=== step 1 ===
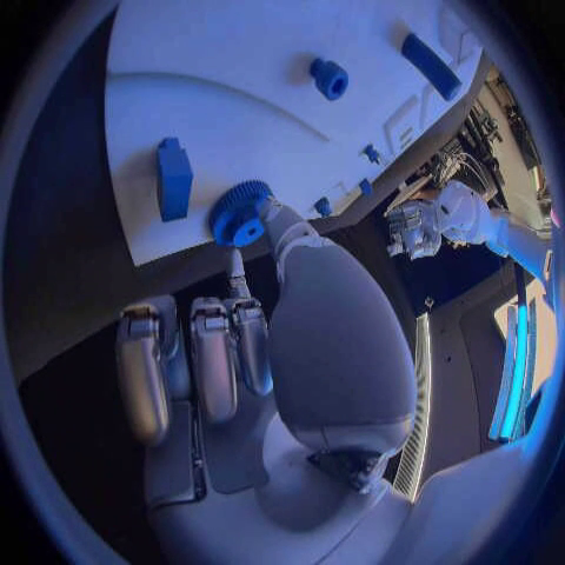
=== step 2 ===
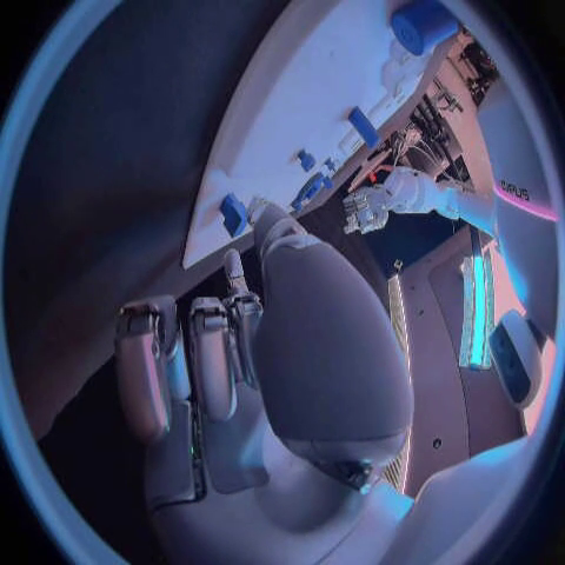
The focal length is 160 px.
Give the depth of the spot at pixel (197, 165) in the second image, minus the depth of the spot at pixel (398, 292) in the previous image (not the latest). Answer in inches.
-67.9
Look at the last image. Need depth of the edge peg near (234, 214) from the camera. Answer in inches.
4.8
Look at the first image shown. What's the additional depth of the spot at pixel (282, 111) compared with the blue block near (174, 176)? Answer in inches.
1.0
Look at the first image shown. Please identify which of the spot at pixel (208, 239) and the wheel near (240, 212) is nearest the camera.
wheel near (240, 212)
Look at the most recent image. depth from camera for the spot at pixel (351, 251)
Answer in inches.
72.6
